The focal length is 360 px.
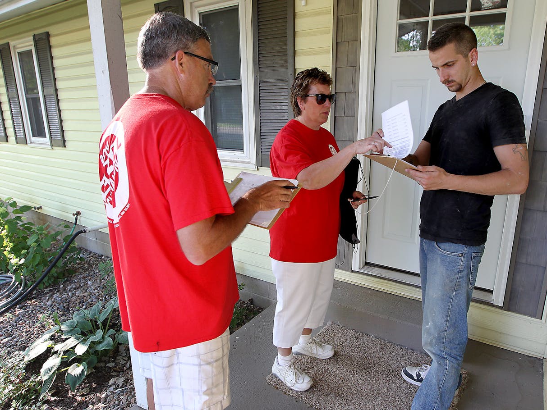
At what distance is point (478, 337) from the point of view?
2472mm

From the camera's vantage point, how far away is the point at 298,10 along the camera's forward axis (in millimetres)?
2902

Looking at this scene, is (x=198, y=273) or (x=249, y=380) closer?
(x=198, y=273)

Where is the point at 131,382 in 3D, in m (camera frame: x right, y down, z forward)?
(-1.11, 1.40, 2.89)

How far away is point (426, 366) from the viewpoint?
2138 mm

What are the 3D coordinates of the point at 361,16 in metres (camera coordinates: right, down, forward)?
(0.64, -1.35, 2.57)

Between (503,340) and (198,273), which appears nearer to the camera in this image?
(198,273)

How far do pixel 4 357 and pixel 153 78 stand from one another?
327 centimetres

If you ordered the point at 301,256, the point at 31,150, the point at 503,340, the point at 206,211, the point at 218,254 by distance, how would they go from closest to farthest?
1. the point at 206,211
2. the point at 218,254
3. the point at 301,256
4. the point at 503,340
5. the point at 31,150

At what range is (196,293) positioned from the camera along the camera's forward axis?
122cm

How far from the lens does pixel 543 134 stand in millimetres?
2031

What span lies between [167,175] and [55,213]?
6410mm

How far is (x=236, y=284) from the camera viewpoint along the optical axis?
1.39 metres

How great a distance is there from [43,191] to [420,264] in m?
6.72

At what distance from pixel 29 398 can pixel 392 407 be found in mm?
2526

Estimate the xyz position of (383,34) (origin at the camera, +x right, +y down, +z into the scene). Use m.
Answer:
(0.80, -1.23, 2.57)

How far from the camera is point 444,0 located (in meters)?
2.29

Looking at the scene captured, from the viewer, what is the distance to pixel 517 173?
137cm

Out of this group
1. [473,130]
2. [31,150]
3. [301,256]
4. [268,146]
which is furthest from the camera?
[31,150]

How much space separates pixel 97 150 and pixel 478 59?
4.91 m

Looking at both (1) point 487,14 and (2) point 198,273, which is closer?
(2) point 198,273

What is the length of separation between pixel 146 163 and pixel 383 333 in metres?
2.18

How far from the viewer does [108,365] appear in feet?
10.1
